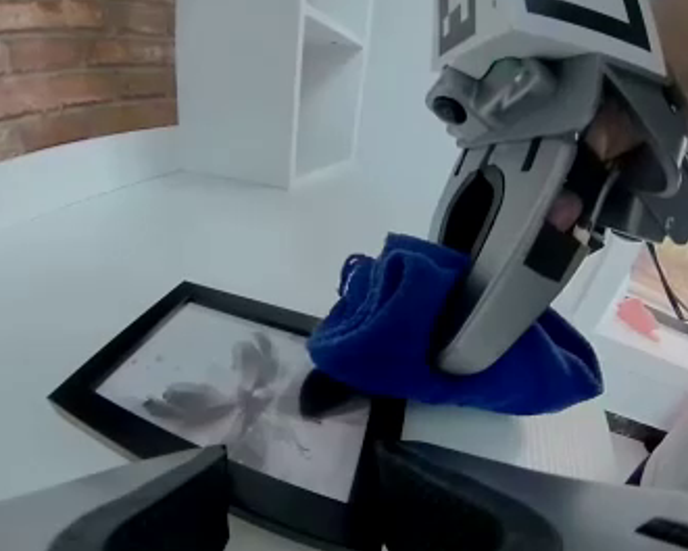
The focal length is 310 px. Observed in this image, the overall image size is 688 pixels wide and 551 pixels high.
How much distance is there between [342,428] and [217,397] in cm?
5.9

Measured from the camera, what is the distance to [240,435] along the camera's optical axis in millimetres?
116

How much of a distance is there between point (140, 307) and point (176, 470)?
0.153 m

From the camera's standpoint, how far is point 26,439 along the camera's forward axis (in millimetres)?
90

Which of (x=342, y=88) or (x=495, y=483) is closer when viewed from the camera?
(x=495, y=483)

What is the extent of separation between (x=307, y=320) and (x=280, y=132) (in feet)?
1.115

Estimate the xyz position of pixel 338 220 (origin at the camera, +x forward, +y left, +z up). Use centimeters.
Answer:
(36.6, 0.5, 6.5)

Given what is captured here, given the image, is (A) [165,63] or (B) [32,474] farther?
(A) [165,63]

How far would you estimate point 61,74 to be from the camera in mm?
310

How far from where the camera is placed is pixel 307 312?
0.207m

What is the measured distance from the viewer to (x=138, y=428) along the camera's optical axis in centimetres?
10.4

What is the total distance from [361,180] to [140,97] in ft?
1.414

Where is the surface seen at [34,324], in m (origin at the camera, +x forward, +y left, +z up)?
(0.149, 0.204, -0.030)

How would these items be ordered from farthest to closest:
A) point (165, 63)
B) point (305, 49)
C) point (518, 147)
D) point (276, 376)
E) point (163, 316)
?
point (305, 49) → point (165, 63) → point (163, 316) → point (276, 376) → point (518, 147)

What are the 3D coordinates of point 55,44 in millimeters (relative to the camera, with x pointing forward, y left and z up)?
(283, 393, 342)

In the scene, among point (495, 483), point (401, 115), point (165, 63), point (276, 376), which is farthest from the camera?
point (401, 115)

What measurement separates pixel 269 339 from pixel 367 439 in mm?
77

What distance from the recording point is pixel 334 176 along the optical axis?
1.844ft

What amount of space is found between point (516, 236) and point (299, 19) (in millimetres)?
411

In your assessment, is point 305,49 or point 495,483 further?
point 305,49

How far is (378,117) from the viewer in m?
0.850

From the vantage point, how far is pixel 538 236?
0.101m

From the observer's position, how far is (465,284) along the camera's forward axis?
4.94 inches
